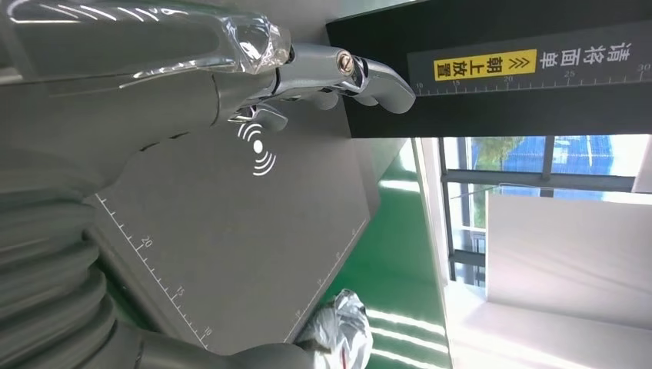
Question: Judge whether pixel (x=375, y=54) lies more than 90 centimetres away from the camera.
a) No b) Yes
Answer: a

